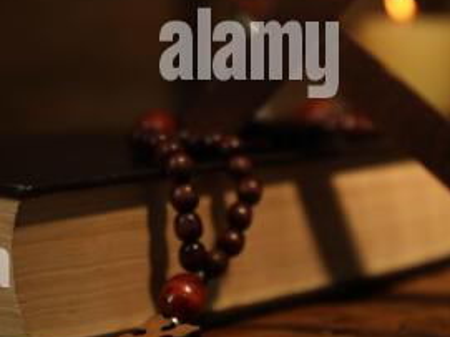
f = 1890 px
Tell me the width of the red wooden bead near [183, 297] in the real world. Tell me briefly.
Best guess: 1.5 centimeters.
